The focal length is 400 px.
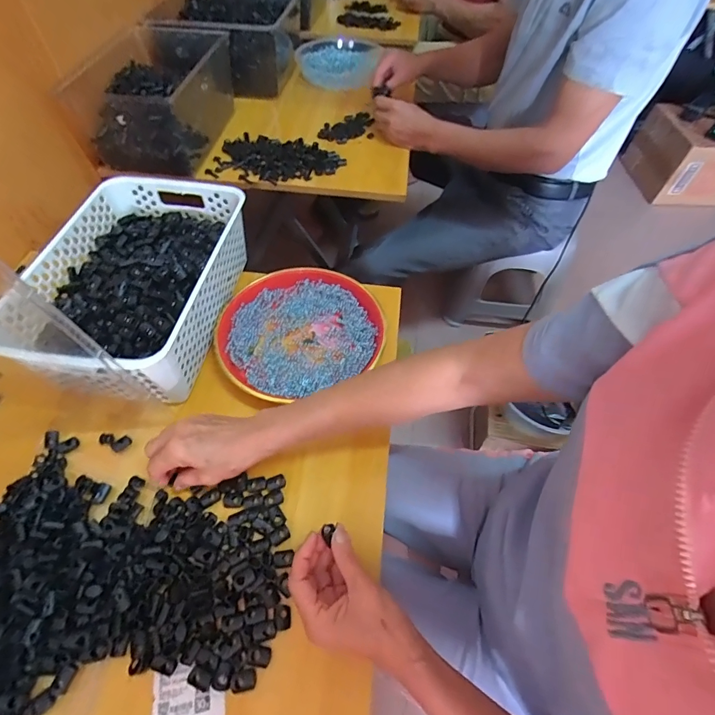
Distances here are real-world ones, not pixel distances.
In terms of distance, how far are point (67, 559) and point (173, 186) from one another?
0.476 metres

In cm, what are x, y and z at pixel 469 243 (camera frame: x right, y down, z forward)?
(24.9, -25.4, 89.3)

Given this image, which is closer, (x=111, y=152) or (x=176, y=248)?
(x=176, y=248)

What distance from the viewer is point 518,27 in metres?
0.738

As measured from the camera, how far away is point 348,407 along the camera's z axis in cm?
39.1

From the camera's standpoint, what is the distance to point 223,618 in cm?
36.8

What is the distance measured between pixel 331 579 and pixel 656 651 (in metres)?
0.242

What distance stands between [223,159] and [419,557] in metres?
0.787

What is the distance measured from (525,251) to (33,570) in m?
1.019

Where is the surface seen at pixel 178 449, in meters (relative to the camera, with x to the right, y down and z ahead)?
(-0.169, 0.087, 0.378)

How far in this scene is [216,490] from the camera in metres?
0.433

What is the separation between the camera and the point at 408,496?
19.20 inches

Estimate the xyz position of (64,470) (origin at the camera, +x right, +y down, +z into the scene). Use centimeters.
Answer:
(-32.4, 12.5, 44.1)

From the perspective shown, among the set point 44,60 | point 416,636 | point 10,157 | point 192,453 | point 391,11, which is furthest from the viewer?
point 391,11

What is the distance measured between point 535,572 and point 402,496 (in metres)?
0.176

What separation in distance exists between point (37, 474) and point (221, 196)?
411mm

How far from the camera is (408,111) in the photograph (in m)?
0.784

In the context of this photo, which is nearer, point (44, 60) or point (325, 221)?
point (44, 60)

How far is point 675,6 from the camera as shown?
0.564 metres

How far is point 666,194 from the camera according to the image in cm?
157.4

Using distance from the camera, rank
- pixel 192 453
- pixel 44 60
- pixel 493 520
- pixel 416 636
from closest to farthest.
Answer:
pixel 416 636
pixel 192 453
pixel 493 520
pixel 44 60

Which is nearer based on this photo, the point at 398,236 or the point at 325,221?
the point at 398,236

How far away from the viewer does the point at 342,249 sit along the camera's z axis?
1.489 m
